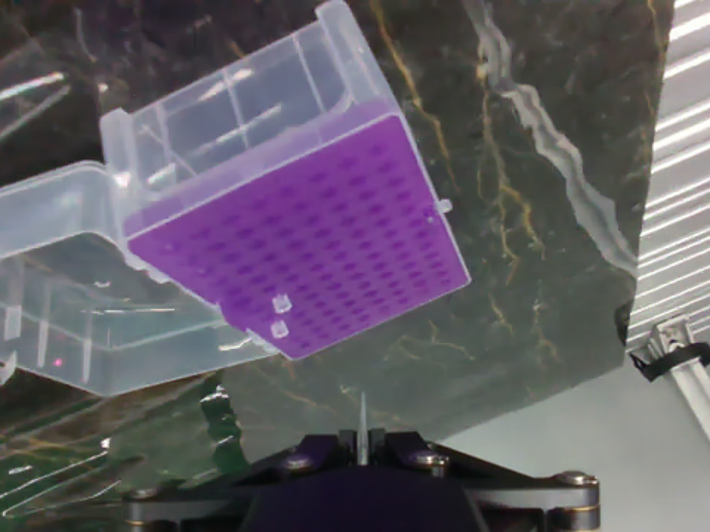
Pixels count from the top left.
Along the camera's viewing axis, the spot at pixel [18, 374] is 30.4 cm out.
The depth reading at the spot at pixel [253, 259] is 19.9 cm.
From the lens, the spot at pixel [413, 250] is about 22.6 cm away.
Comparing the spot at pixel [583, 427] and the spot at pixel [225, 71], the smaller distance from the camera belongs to the spot at pixel [225, 71].
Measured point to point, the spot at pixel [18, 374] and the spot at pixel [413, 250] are 19.4 cm apart.
